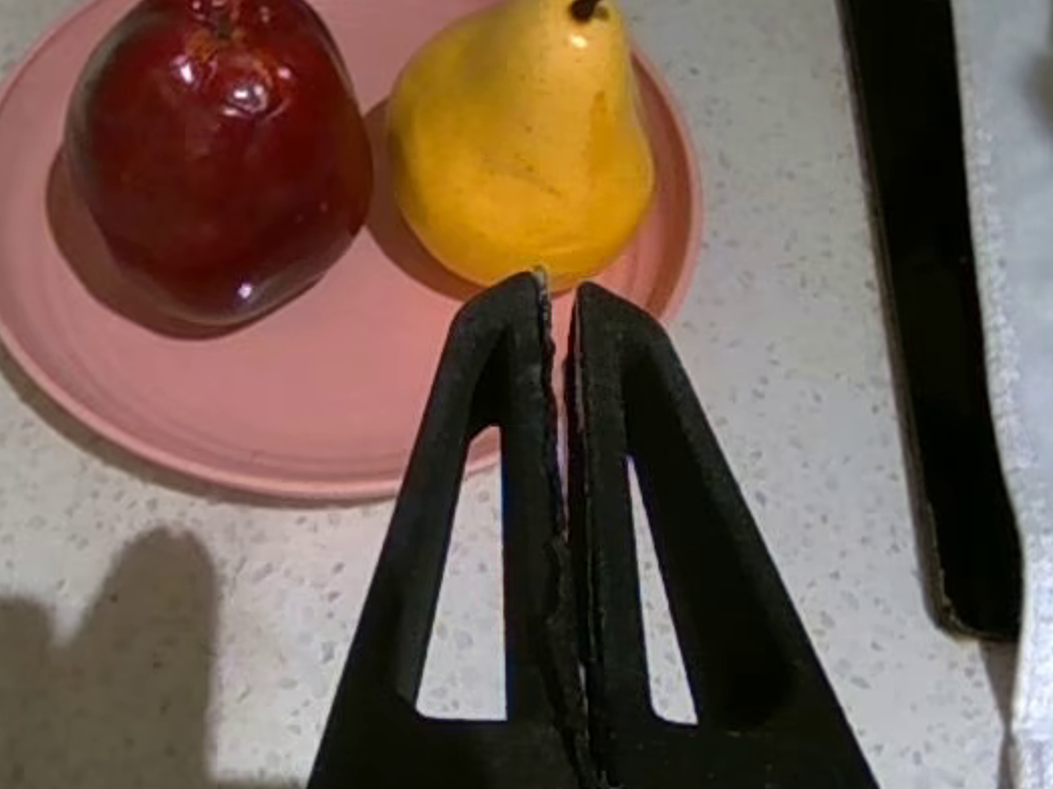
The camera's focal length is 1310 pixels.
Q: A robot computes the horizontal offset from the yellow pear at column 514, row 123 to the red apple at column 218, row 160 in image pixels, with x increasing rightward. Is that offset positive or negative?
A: negative
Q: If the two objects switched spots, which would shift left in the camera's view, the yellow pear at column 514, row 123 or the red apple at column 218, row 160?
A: the yellow pear
